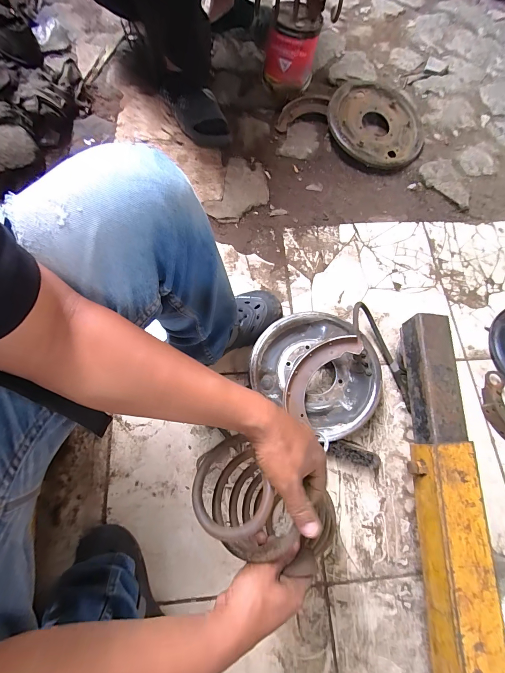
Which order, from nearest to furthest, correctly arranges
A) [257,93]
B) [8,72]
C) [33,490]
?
[33,490] → [8,72] → [257,93]

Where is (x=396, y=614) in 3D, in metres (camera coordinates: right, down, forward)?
(0.256, 0.492, 0.542)

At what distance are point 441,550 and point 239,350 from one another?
0.491 m

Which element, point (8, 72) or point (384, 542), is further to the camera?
point (8, 72)

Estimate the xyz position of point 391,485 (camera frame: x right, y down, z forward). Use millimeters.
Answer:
(280, 300, 615)

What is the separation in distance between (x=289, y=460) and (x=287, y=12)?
44.55 inches

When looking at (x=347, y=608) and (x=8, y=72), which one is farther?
(x=8, y=72)

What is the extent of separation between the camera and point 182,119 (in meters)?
0.837

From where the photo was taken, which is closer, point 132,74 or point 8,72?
point 8,72

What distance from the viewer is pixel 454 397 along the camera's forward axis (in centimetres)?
51.8

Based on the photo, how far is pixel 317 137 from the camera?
90.2 cm

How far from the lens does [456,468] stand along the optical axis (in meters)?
0.477

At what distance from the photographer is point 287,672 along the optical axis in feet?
1.675

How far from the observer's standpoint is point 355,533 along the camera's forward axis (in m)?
0.586

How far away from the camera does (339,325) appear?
0.674m

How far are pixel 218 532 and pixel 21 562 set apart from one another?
0.199 meters

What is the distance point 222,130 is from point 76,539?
99.7 centimetres

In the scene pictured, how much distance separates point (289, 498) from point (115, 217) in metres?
0.301

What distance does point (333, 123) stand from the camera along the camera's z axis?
0.847 metres

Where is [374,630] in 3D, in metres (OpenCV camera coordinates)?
(0.212, 0.511, 0.532)

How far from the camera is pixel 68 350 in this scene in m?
0.253

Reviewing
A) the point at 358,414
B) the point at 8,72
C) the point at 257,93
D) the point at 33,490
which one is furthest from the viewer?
the point at 257,93

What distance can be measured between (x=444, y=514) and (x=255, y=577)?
30.9 centimetres
